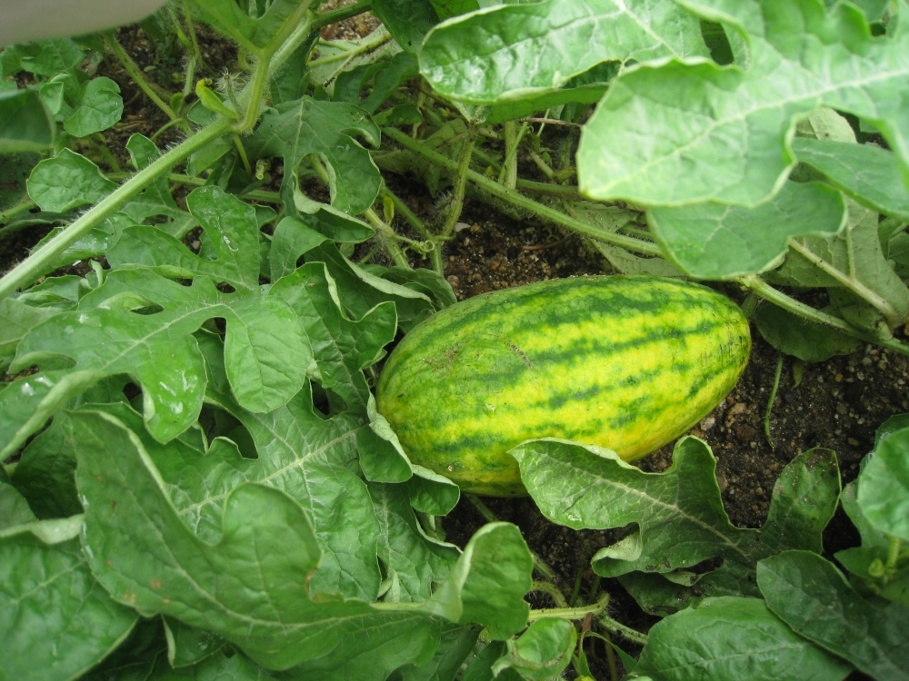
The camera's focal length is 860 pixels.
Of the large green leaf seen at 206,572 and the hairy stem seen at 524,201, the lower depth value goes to the large green leaf.
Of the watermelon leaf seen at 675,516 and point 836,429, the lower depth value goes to the watermelon leaf seen at 675,516.
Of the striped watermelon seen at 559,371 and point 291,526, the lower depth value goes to point 291,526.
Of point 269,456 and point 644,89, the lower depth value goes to point 644,89.
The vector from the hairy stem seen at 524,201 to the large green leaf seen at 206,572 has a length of 27 cm.
